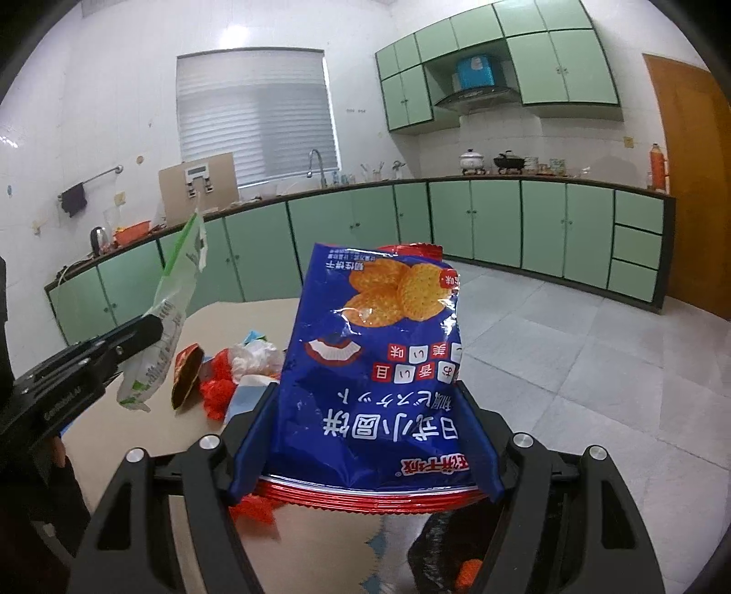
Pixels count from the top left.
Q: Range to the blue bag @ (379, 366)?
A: 0.109 m.
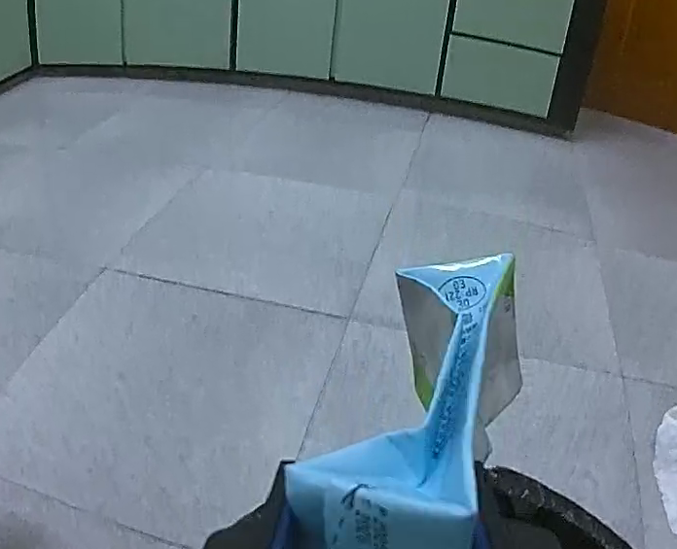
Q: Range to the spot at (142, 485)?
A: 0.723 m.
